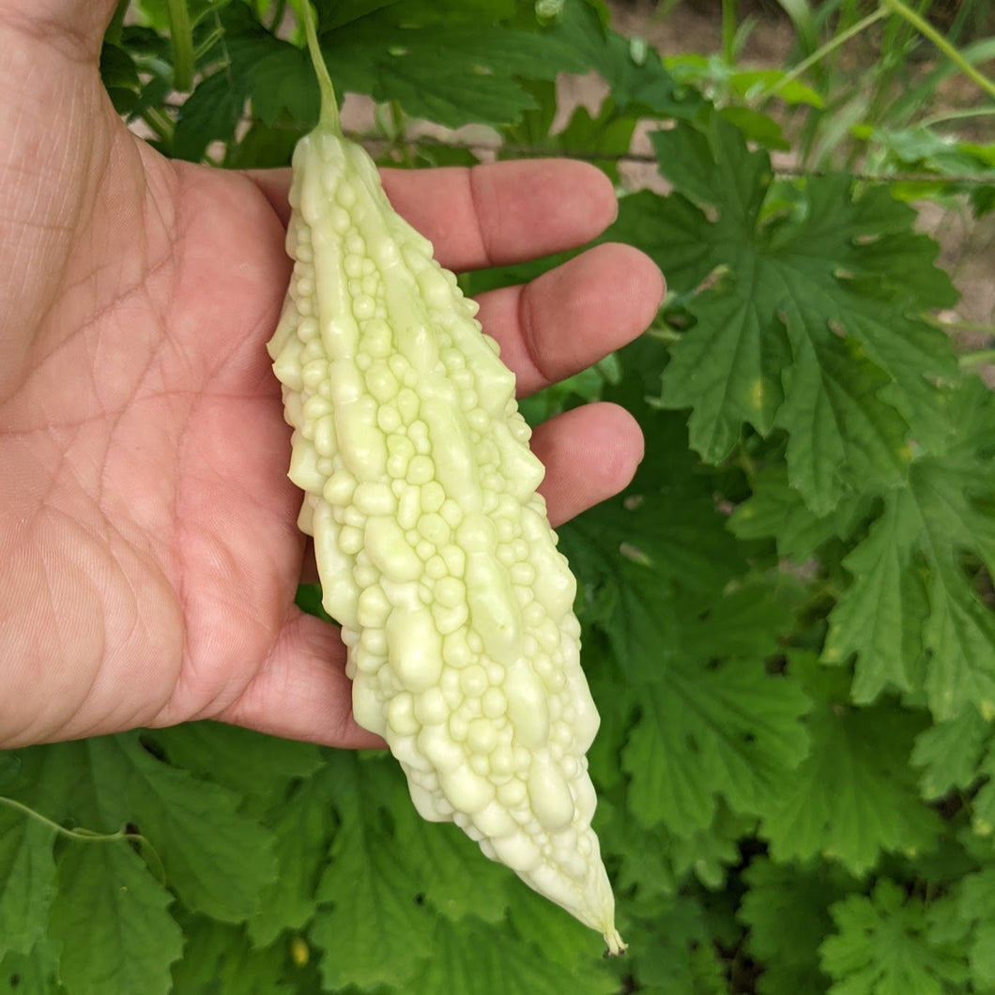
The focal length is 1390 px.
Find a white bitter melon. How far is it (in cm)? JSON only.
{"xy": [436, 533], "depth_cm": 22.5}
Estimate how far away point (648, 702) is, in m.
0.303
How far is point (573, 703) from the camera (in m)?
0.234
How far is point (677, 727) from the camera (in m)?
0.301
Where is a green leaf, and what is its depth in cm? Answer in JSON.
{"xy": [794, 313], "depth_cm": 26.8}
